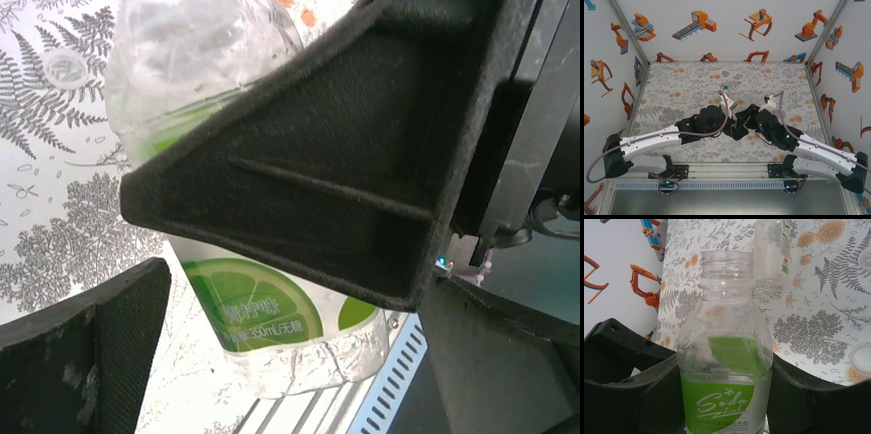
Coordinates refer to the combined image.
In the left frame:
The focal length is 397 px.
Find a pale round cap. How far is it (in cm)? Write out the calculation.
Location: (68, 68)
Endpoints: (58, 47), (72, 89)
Size in the image = √((72 − 58)² + (89 − 47)²) = 44 px
True size ≈ 3.9 cm
Depth = focal length × true size / size in the image = 397 × 3.9 / 44 = 35.2 cm
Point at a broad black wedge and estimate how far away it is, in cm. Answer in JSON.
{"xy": [352, 156], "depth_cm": 8.9}
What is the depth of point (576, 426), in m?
0.063
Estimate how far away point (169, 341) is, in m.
0.320
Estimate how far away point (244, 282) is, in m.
0.120
